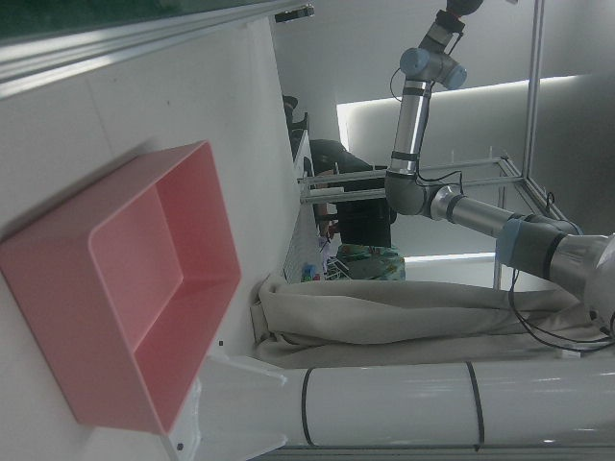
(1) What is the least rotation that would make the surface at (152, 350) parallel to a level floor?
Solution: 89°
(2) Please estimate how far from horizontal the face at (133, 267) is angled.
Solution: 1°
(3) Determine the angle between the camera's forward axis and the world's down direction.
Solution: 81°
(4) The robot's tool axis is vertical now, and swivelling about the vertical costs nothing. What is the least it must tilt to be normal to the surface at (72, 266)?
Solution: 86°
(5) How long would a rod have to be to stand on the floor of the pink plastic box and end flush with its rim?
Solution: 98 mm
